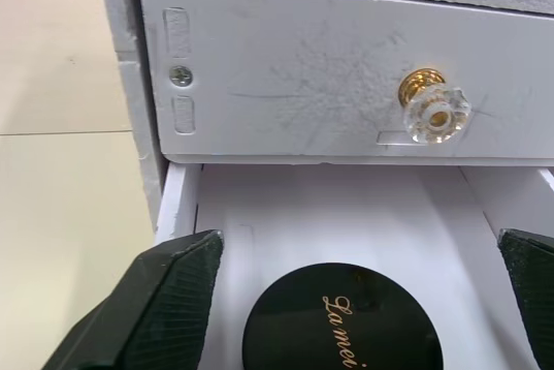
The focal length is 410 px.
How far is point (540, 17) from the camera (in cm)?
10.8
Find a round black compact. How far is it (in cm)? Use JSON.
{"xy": [343, 359], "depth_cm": 8.3}
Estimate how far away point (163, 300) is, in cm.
6.2
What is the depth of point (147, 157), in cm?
11.5
